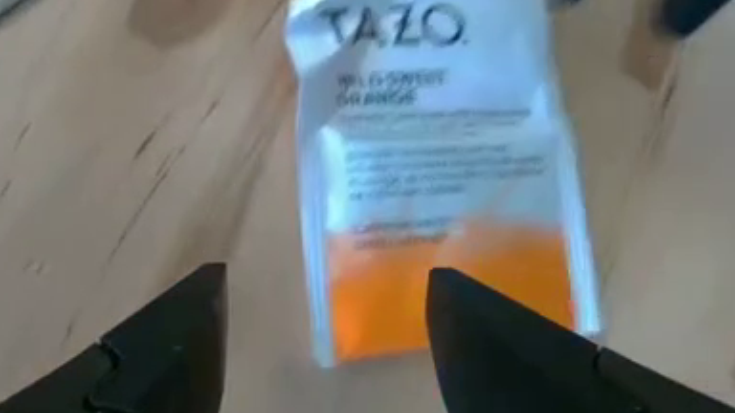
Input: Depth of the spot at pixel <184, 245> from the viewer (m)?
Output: The spot at pixel <184, 245> sits about 0.121 m away.
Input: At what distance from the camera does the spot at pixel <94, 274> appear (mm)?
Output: Close to 114 mm.
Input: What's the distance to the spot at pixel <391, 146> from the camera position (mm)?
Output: Approximately 134 mm.
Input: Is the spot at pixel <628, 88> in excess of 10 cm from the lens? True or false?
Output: true
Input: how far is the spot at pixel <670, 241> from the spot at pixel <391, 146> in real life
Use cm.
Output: I get 7.6 cm.
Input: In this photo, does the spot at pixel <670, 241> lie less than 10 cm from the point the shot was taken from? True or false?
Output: false
